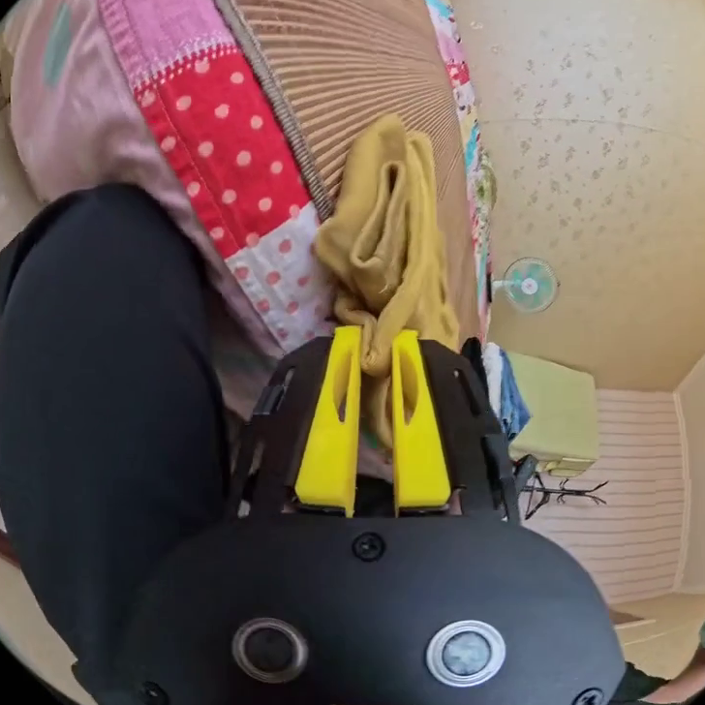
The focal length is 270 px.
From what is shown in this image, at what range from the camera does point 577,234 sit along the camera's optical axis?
4.123 feet

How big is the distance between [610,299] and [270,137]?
7.827 feet

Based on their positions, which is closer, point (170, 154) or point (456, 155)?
point (170, 154)

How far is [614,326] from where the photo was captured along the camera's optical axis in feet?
5.179

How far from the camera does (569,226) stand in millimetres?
1248

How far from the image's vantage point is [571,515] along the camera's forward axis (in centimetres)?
167.1

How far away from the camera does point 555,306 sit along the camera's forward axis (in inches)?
68.69

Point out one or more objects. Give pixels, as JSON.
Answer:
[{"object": "yellow long sleeve", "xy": [391, 233]}]

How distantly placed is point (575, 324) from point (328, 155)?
2.453m

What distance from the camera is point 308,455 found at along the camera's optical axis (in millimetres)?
73

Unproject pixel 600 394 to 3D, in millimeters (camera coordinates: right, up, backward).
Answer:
(2603, -500, -2132)

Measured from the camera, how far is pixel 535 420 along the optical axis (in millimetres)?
1937

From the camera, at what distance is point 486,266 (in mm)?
1463

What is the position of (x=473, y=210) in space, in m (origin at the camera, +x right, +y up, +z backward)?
(0.502, 0.598, -0.987)

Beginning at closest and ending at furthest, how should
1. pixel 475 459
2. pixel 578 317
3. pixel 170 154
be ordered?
pixel 475 459
pixel 170 154
pixel 578 317

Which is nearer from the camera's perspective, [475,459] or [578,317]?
[475,459]

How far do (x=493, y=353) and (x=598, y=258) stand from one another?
4.626ft

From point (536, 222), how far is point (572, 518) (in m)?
2.454
